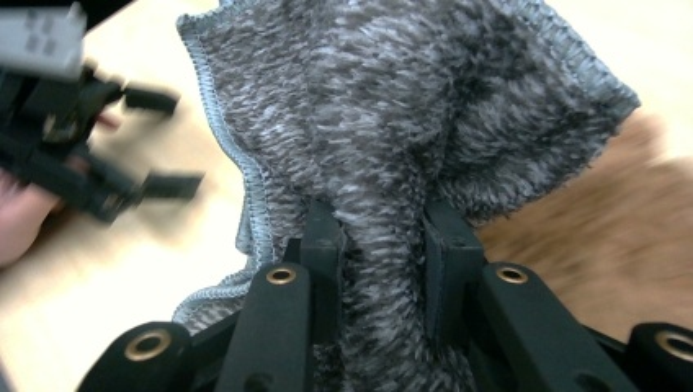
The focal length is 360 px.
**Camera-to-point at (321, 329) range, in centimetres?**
It's 7.7 centimetres away.

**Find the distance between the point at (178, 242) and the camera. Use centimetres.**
About 26.2 centimetres from the camera.

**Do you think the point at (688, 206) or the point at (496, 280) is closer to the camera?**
The point at (496, 280), by the look of it.

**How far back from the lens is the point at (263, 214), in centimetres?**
Estimated at 10.4 centimetres.

